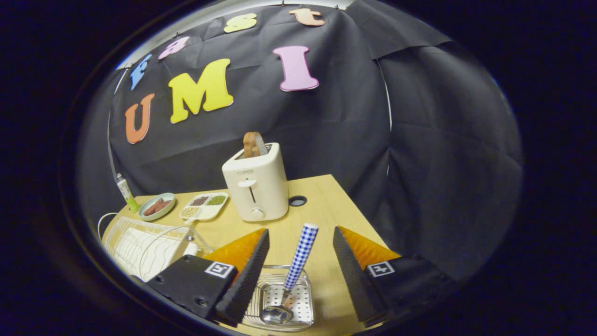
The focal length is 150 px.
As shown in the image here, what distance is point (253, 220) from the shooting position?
1.072ft

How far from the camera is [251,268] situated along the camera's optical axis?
0.259 feet

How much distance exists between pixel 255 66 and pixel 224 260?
70.4 cm

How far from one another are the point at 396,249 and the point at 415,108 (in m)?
0.778

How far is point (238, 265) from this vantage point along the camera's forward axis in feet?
0.249

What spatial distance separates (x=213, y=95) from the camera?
1.548 feet

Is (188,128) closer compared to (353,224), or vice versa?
(353,224)

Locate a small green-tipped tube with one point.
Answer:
(127, 191)

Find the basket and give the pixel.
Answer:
(305,284)

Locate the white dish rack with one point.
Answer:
(140, 245)

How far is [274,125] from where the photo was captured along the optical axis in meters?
0.559

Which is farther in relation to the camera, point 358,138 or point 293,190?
point 358,138

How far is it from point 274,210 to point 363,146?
1.632 feet

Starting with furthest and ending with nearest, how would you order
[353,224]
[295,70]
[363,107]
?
[363,107], [295,70], [353,224]

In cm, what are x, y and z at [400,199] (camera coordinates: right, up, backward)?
(45.7, -15.0, -58.4)

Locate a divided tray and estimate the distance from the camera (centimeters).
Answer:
[205,206], 39.8 centimeters

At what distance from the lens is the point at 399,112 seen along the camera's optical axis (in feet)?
1.619

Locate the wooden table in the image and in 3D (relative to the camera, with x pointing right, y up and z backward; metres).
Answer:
[327,205], at (0.068, -0.105, -0.405)

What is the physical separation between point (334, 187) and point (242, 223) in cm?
31.8

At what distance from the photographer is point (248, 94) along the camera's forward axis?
0.497 m

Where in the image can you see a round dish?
(156,206)

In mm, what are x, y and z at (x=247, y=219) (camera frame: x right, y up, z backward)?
(-130, -129, -324)

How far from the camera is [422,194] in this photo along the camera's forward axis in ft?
1.439
